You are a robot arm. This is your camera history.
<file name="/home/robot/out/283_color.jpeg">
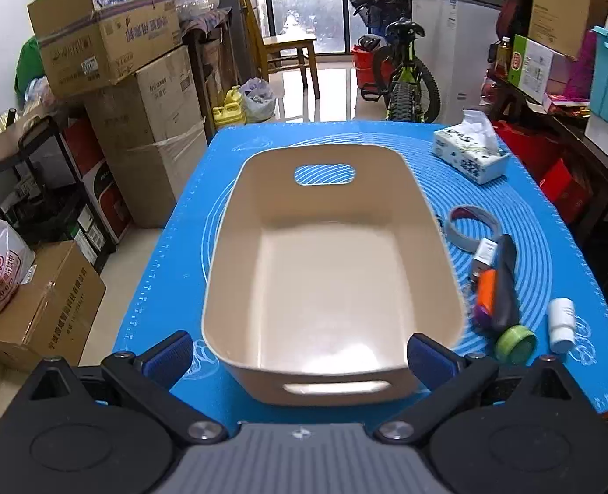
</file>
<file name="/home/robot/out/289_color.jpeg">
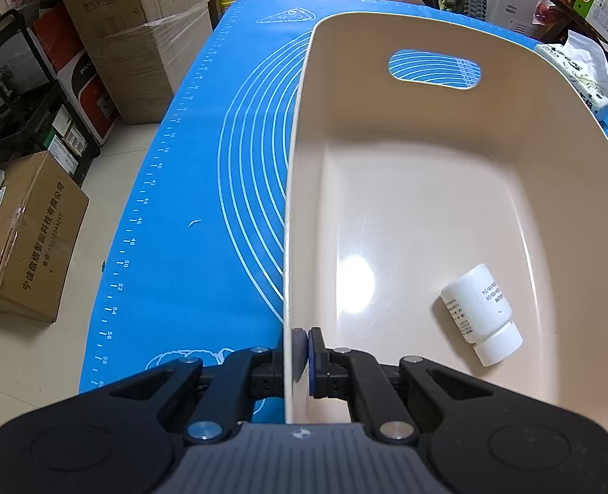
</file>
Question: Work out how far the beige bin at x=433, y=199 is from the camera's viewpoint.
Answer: 25.3 cm

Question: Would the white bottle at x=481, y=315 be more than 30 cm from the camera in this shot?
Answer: no

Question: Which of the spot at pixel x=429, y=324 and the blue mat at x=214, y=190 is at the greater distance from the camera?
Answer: the blue mat at x=214, y=190

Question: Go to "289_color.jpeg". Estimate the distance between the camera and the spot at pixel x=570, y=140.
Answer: 17.5 cm

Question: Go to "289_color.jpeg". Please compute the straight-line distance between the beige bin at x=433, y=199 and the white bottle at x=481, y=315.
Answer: 11.2 cm

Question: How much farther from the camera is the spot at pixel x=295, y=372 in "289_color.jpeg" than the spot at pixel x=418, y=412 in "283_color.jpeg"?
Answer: 3.1 cm

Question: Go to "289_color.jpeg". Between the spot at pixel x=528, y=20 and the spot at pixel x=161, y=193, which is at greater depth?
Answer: the spot at pixel x=528, y=20

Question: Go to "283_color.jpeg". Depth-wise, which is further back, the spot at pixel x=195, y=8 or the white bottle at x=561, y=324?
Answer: the spot at pixel x=195, y=8

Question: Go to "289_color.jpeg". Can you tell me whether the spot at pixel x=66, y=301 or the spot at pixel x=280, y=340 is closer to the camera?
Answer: the spot at pixel x=280, y=340

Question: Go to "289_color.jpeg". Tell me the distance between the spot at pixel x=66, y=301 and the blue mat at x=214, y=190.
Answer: 72.0 cm

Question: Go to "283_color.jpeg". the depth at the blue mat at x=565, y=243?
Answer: 41.6 cm

